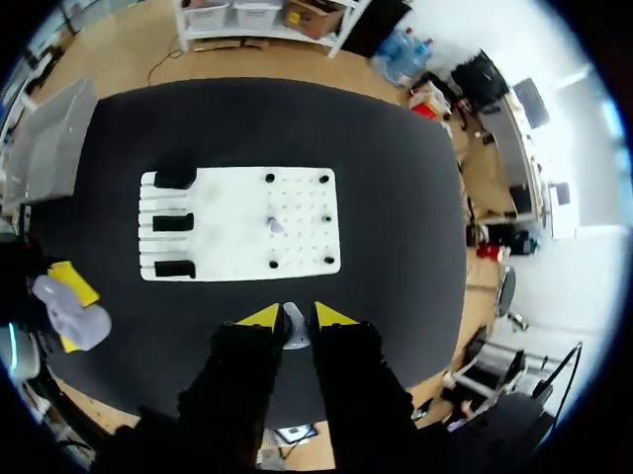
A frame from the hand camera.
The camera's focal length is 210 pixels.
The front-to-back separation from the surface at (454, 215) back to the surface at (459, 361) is 102 centimeters.
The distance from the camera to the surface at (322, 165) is 31 centimeters.
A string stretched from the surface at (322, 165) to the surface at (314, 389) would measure 38 centimeters.
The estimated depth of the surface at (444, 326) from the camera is 38 centimeters.
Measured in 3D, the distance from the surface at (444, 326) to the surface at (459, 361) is 205 centimeters.
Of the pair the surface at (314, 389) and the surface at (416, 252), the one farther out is the surface at (416, 252).
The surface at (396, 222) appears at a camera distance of 34 centimeters.
